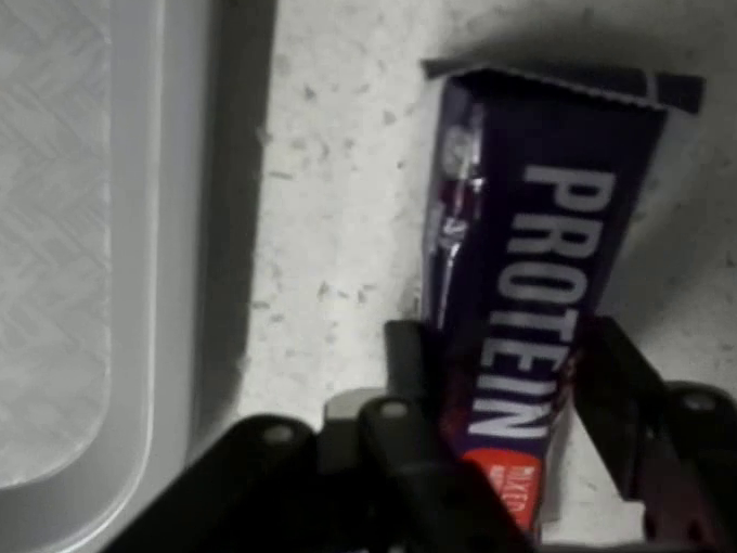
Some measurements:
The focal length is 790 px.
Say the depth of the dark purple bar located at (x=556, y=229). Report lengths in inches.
roughly 5.4 in
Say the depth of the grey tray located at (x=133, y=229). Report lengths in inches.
roughly 6.0 in
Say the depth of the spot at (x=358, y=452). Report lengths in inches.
roughly 4.8 in
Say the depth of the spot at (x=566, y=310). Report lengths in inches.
roughly 5.7 in
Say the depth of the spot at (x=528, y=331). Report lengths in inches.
roughly 5.8 in
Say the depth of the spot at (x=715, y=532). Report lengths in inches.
roughly 3.5 in
